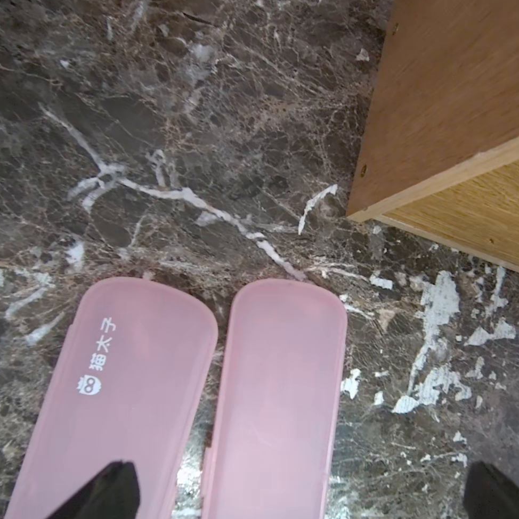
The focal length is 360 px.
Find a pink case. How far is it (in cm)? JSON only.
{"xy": [270, 452], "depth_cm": 21.1}
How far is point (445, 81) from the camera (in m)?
0.165
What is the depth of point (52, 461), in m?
0.179
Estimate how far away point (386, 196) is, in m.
0.194
